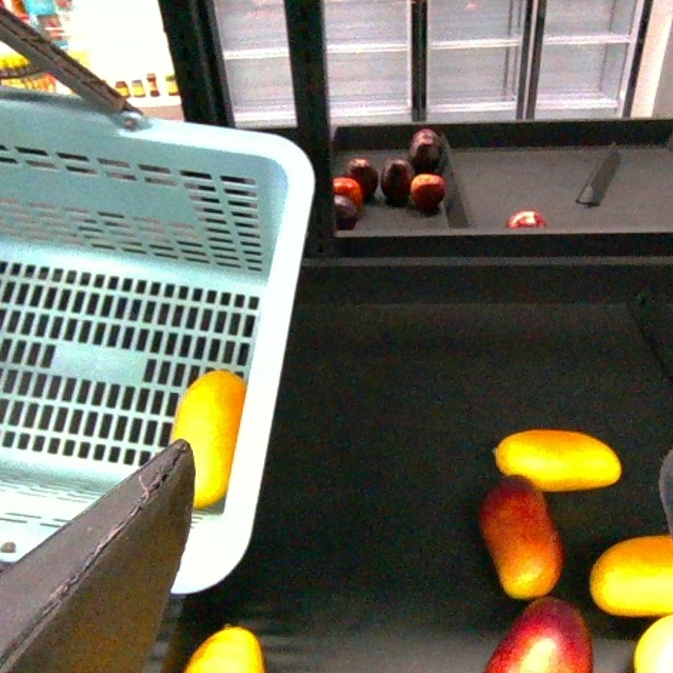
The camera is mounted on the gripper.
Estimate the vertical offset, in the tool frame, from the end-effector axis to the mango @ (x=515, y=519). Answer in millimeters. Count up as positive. -323
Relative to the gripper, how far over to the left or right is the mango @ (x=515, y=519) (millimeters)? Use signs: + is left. -110
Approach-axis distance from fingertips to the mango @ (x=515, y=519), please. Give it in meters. 0.280
